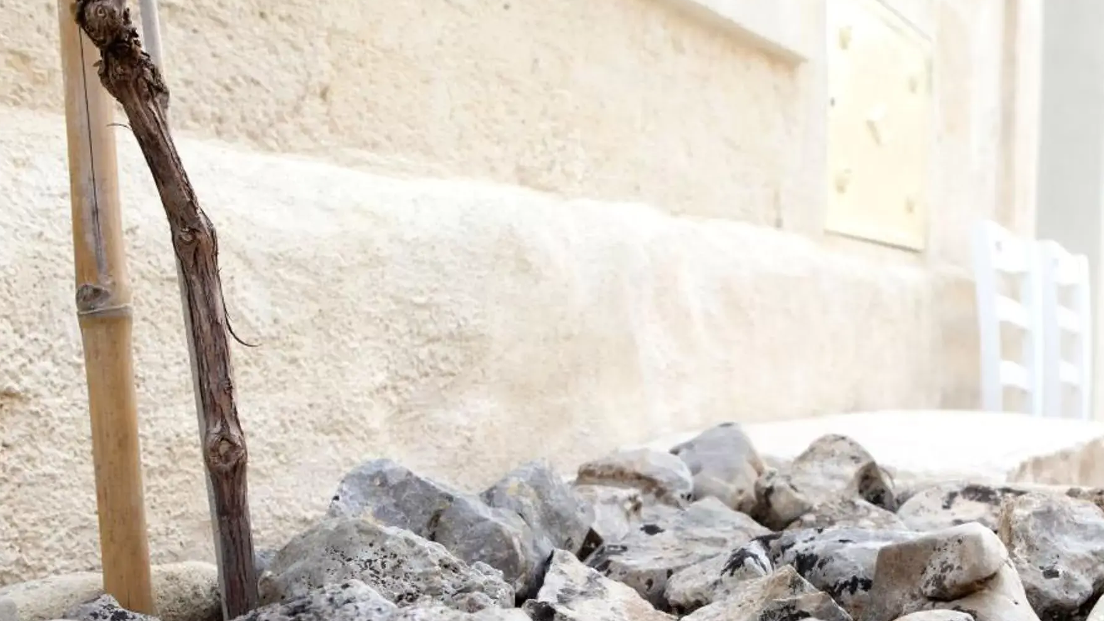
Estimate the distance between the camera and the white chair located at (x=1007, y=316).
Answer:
3.0 m
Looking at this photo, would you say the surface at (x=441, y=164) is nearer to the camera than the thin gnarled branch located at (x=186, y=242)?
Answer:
no
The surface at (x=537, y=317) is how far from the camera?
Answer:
1.5 m
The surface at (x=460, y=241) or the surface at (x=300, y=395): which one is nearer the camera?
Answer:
the surface at (x=300, y=395)
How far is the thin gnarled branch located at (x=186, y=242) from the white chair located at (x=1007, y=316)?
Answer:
2.4 m
